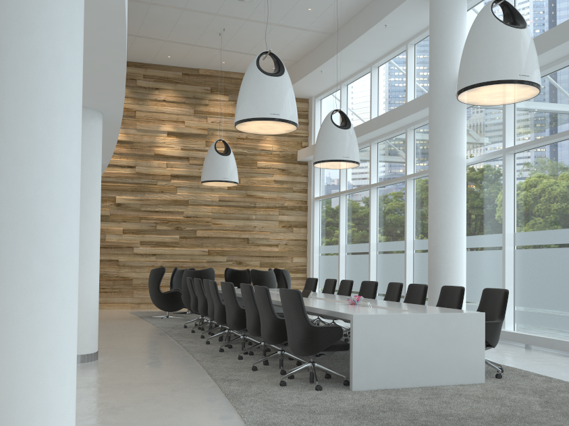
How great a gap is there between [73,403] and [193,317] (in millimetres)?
9773

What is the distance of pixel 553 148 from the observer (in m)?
9.16

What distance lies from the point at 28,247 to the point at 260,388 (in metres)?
2.93

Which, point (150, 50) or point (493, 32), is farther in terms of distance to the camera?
point (150, 50)

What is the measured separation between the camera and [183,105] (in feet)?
55.1

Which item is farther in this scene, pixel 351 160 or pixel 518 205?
pixel 351 160

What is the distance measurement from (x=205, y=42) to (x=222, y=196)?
417 cm

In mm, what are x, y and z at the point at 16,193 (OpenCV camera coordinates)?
(-1544, -113, 3465)

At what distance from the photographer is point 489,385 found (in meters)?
5.92

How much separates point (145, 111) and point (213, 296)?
357 inches

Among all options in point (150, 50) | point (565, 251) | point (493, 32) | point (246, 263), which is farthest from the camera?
point (246, 263)

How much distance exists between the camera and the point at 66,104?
3696 mm

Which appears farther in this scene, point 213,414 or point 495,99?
point 495,99

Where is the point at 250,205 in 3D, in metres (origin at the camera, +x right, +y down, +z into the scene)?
(-0.96, -0.20, 17.11)

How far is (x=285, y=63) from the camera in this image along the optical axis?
1646cm

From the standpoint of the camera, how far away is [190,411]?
478cm

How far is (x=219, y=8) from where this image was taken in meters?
13.1

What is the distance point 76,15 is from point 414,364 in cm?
425

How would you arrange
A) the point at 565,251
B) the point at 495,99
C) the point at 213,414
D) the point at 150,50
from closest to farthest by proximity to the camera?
the point at 213,414 < the point at 495,99 < the point at 565,251 < the point at 150,50

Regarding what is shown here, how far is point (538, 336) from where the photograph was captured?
28.7 ft

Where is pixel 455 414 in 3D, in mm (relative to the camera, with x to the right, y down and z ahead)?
(1375, 1626, 4722)

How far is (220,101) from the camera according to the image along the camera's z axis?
17.1 metres

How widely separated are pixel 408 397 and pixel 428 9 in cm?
860
